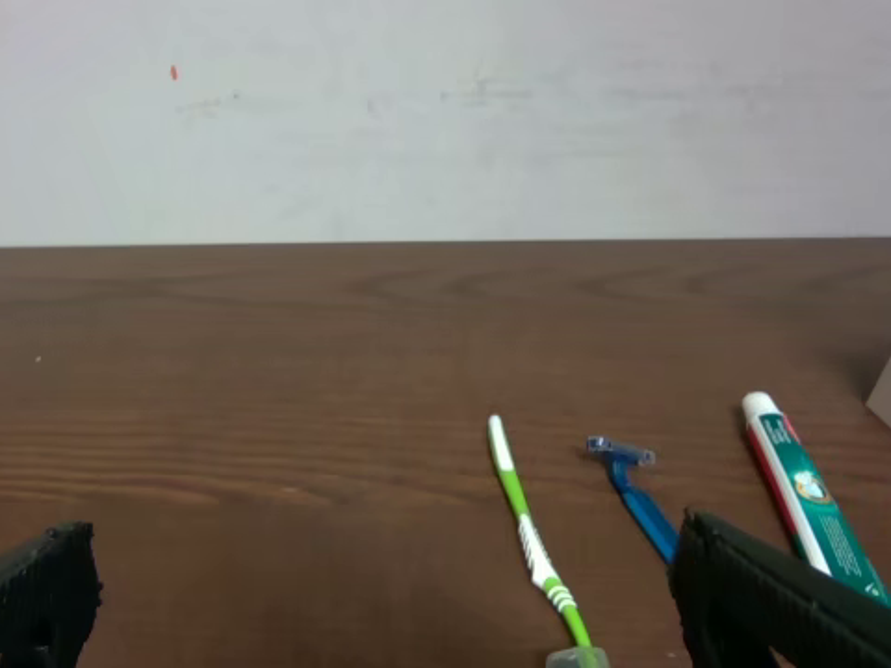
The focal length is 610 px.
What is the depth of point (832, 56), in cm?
51.5
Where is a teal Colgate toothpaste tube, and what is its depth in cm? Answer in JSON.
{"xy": [832, 550], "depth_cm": 27.0}
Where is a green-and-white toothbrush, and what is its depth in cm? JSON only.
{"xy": [550, 585], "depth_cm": 26.6}
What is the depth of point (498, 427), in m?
0.354
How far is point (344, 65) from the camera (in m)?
0.528
